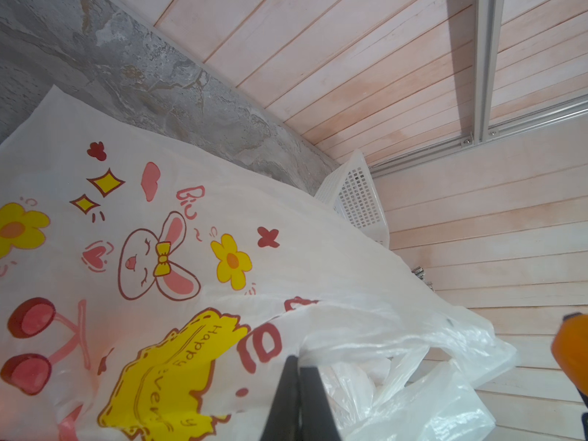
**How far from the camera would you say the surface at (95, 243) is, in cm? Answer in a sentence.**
The surface at (95, 243) has a depth from the camera of 19.5 cm.

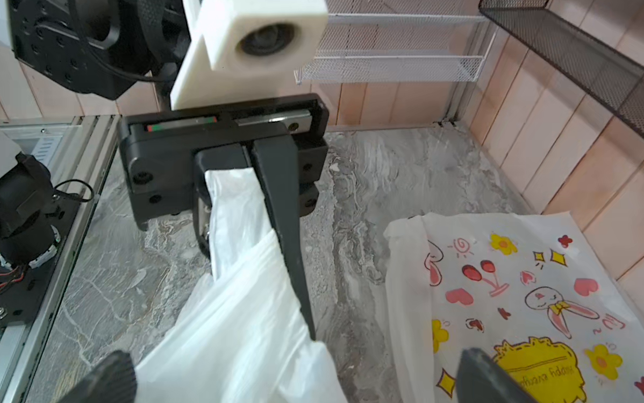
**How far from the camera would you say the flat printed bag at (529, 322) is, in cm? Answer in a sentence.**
The flat printed bag at (529, 322) has a depth from the camera of 46.4 cm.

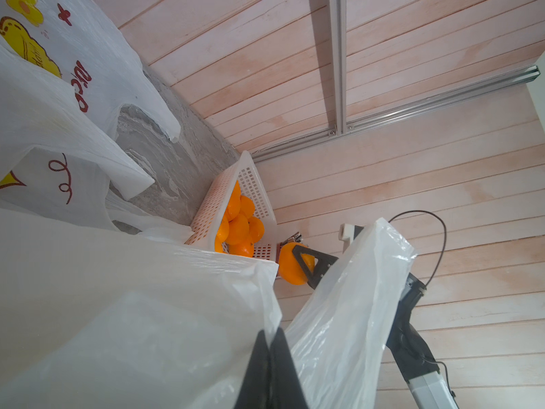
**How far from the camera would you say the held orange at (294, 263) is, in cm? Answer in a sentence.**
The held orange at (294, 263) has a depth from the camera of 44.2 cm.

